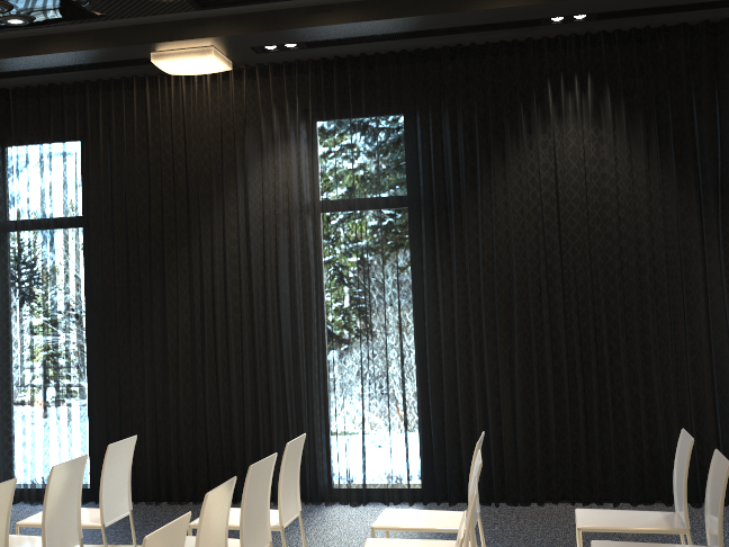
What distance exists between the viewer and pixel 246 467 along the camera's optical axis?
25.4 feet

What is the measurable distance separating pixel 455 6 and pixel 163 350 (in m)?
3.44

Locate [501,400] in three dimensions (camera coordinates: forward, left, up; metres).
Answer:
(7.45, -1.00, -0.93)

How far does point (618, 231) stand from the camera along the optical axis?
736 cm

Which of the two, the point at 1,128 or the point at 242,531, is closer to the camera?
the point at 242,531

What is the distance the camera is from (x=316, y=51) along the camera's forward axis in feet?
25.3

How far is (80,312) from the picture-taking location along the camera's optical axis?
7995 millimetres

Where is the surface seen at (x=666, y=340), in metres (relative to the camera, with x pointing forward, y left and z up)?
(7.32, -2.15, -0.47)

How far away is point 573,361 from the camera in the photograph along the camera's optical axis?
7.49m

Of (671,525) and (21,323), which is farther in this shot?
(21,323)

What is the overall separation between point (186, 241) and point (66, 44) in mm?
1796

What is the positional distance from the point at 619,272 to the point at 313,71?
2.76 metres

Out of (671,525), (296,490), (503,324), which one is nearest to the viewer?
(671,525)

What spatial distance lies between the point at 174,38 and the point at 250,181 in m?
1.27

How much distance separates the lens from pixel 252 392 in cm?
786

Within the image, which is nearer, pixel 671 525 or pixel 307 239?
pixel 671 525

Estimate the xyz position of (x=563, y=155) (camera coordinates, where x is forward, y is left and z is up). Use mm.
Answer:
(7465, -1461, 870)

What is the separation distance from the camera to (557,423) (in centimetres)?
755

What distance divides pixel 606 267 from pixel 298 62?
9.25 feet

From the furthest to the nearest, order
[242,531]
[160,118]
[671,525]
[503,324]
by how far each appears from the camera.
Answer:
[160,118] > [503,324] > [671,525] > [242,531]

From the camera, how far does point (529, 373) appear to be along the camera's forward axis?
24.9 ft

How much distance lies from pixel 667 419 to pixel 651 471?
1.30 ft

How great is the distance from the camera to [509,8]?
6856mm
